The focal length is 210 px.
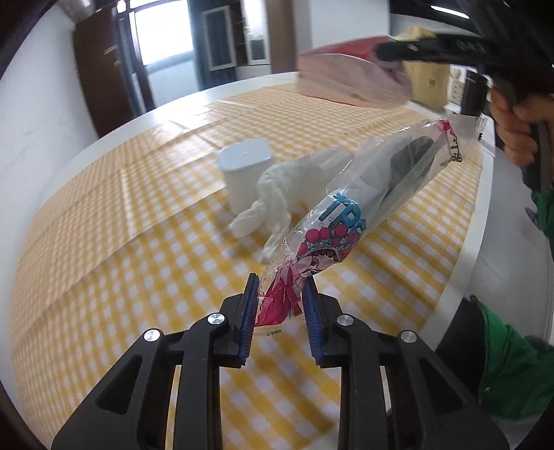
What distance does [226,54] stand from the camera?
2238 mm

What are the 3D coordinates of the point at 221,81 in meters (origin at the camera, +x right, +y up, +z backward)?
(-0.893, 2.260, -2.589)

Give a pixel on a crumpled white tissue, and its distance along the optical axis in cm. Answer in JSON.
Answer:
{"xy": [277, 200], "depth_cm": 18.3}

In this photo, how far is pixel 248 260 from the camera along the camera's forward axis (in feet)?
0.626

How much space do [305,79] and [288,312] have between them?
7.69 inches

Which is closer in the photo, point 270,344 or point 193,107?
point 270,344

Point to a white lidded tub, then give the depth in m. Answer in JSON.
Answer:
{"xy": [246, 177], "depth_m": 0.199}

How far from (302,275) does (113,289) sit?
0.206m

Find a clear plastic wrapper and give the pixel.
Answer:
(346, 222)

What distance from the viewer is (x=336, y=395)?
10.9 cm

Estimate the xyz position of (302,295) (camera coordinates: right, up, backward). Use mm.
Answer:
(12, -33, -103)

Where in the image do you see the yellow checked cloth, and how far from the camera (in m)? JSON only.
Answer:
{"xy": [145, 270], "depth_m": 0.187}

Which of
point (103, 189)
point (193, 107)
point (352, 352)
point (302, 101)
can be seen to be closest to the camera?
point (352, 352)

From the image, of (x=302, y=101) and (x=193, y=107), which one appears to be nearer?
(x=302, y=101)

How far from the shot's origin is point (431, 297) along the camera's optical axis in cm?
14.8

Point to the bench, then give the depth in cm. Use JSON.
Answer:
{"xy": [104, 214], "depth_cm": 26.1}

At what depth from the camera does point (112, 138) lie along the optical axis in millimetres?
581

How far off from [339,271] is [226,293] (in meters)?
0.098

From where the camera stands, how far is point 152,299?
0.542 ft

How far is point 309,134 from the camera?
1.197ft

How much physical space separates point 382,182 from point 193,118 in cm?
59.2

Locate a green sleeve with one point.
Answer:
[512,357]

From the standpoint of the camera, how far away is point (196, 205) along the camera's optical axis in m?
0.248
